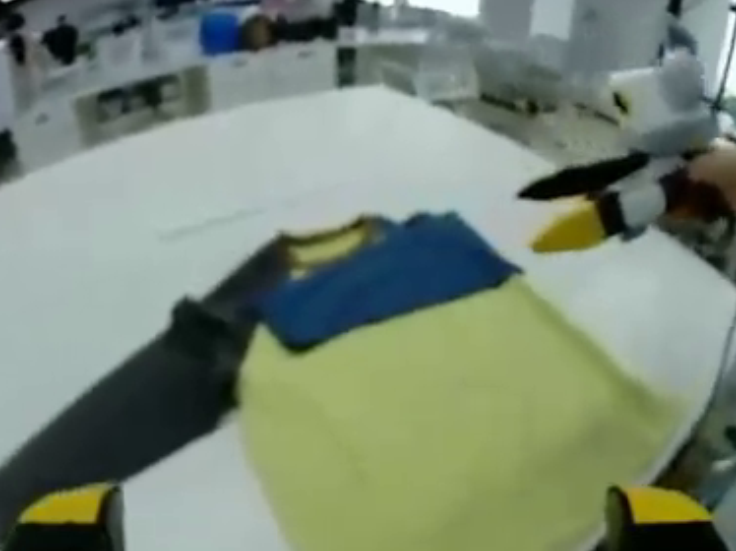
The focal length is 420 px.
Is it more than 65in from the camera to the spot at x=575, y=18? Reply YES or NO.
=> YES
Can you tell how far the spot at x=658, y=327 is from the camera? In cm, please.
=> 42.1cm
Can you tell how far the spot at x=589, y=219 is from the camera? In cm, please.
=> 23.3cm
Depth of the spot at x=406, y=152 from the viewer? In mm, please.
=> 783mm
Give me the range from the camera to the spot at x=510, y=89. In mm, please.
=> 3244mm
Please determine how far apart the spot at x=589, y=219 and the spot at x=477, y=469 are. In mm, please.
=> 201mm
